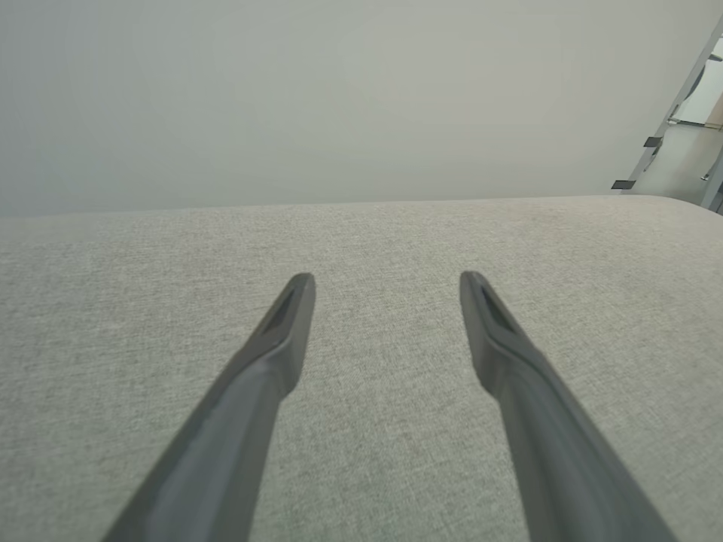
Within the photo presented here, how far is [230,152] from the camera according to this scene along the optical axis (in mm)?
469

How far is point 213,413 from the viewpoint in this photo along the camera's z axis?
0.209 ft

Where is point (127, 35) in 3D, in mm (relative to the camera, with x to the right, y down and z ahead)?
(-240, -242, 364)

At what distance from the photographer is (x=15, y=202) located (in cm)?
43.1

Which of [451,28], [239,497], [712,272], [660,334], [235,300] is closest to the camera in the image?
[239,497]

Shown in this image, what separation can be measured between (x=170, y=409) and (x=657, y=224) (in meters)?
0.460

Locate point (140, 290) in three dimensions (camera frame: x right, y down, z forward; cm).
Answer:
(-10.9, 1.0, 18.3)

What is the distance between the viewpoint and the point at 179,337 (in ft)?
0.535

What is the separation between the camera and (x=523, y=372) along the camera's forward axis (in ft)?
0.234

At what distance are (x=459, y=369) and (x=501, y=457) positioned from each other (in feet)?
0.131

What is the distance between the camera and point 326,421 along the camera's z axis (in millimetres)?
141

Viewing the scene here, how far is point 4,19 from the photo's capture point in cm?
32.7

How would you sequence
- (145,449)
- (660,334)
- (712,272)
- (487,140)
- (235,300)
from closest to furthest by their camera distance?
(145,449) < (235,300) < (660,334) < (712,272) < (487,140)

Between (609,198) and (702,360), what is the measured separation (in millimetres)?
314

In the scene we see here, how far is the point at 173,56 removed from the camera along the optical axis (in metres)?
0.387

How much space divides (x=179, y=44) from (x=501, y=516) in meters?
0.481

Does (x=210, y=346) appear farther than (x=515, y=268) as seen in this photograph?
No

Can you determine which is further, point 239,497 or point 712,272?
point 712,272

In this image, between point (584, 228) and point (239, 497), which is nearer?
point (239, 497)

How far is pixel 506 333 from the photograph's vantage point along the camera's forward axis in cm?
8.0

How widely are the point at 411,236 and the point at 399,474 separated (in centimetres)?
17.0

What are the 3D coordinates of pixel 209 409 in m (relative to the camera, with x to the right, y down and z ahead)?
(-0.026, 0.024, 0.064)
